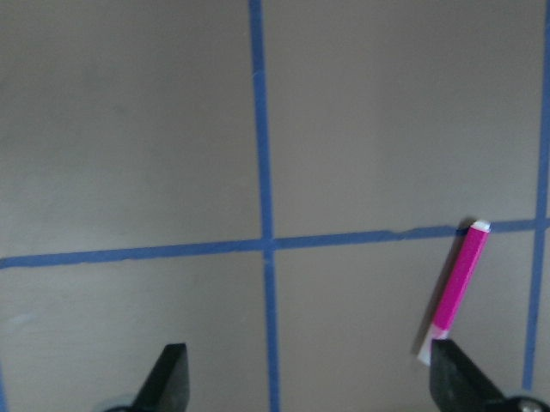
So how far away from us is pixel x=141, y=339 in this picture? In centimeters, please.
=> 34.5 centimeters
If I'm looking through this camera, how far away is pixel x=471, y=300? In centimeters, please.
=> 35.8 centimeters
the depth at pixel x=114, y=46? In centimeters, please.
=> 29.9 centimeters
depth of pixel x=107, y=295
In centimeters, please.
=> 33.6 centimeters
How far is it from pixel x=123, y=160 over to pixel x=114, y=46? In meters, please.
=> 0.085 meters
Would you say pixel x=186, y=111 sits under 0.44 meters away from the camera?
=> yes
